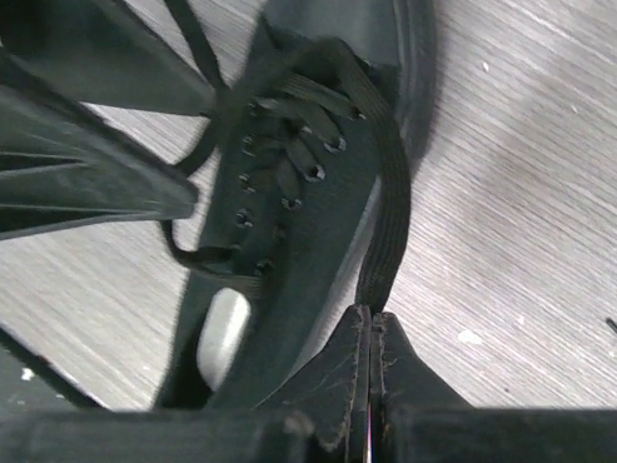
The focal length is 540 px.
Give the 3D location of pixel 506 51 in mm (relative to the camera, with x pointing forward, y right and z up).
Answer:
(239, 90, 82)

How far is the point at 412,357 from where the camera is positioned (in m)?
0.10

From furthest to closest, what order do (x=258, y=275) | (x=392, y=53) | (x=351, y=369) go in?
(x=258, y=275) → (x=392, y=53) → (x=351, y=369)

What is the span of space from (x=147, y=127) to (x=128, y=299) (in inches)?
4.20

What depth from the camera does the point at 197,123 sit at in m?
0.31

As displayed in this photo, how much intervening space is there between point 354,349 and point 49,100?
118 mm

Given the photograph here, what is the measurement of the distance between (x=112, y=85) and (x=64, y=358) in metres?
0.23

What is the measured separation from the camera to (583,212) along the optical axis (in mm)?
235

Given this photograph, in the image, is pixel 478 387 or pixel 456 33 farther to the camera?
pixel 478 387

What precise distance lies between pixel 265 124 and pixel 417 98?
67 millimetres

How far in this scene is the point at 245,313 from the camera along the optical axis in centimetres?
25.2

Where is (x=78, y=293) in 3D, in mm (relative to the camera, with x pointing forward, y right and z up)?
(366, -145, -40)

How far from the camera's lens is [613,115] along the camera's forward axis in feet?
0.73

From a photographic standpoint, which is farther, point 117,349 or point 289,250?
point 117,349

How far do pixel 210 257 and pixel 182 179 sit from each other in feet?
0.19

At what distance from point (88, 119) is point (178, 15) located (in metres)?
0.15

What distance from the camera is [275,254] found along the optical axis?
0.25 meters

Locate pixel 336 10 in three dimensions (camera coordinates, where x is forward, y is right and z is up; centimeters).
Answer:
(22.3, 1.2, 8.9)

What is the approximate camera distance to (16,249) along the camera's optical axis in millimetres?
381

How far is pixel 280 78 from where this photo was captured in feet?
0.77

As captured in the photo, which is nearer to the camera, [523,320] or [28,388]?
[523,320]

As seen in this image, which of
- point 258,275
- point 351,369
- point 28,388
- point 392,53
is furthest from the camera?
point 28,388

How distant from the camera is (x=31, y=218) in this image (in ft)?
0.62
